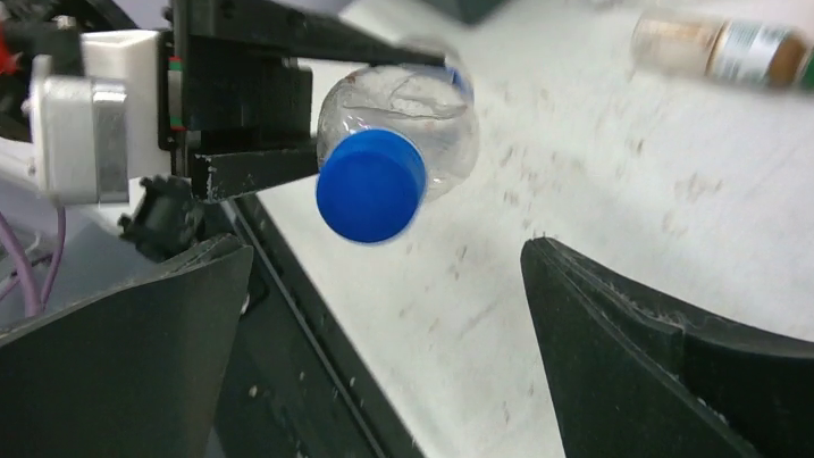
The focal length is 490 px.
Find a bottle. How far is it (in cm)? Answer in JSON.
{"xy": [732, 51], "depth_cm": 45.9}
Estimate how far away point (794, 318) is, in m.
0.38
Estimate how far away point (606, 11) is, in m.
0.60
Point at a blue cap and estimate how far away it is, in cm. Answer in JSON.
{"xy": [371, 180], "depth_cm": 13.8}
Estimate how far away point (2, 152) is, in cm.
44.4
